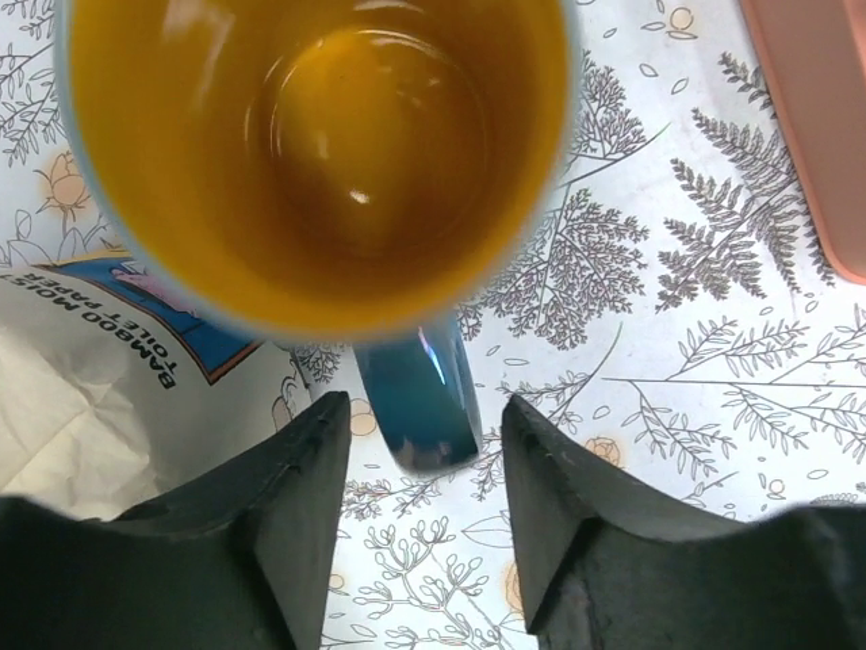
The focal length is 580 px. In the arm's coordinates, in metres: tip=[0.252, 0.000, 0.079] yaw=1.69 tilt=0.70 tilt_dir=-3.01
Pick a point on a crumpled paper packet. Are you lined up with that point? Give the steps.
Crumpled paper packet: at (4, 367)
Spot straight below the gripper: (423, 404)
Gap right in the image ≈ -0.073 m
Gap up in the image ≈ 0.019 m
Image right, in the arm's axes = (cos(yaw), sin(yaw)) = (cos(1.69), sin(1.69)) = (-0.119, 0.993)
Image up, in the arm's axes = (-sin(yaw), cos(yaw)) = (-0.993, -0.119)
Move = gap right × image right + gap up × image up = -0.073 × (-0.119, 0.993) + 0.019 × (-0.993, -0.119) = (-0.010, -0.075) m
Goal = tip + move = (0.252, 0.000) + (-0.010, -0.075) = (0.242, -0.075) m
Length of the move = √((-0.010)² + (-0.075)²) = 0.076 m
Lined up (within 0.02 m)? 0.076 ≥ 0.02, so no
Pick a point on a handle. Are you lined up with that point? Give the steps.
Handle: at (424, 398)
Spot straight below the gripper: (423, 404)
Gap right in the image ≈ 0.001 m
Gap up in the image ≈ 0.010 m
Image right, in the arm's axes = (cos(yaw), sin(yaw)) = (cos(1.69), sin(1.69)) = (-0.119, 0.993)
Image up, in the arm's axes = (-sin(yaw), cos(yaw)) = (-0.993, -0.119)
Move = gap right × image right + gap up × image up = 0.001 × (-0.119, 0.993) + 0.010 × (-0.993, -0.119) = (-0.010, 0.000) m
Goal = tip + move = (0.252, 0.000) + (-0.010, 0.000) = (0.242, 0.000) m
Length of the move = √((-0.010)² + 0.000²) = 0.010 m
Lined up (within 0.02 m)? 0.010 < 0.02, so yes
